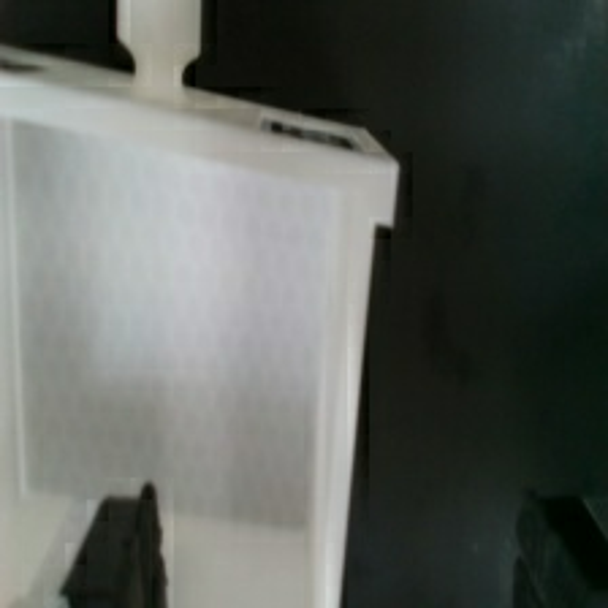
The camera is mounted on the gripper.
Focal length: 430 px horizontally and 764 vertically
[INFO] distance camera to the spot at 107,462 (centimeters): 14.3
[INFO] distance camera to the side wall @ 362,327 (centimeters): 9.5
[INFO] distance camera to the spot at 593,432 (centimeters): 15.2
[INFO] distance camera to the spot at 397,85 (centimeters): 12.9
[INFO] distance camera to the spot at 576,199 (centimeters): 13.7
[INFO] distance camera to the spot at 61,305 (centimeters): 13.4
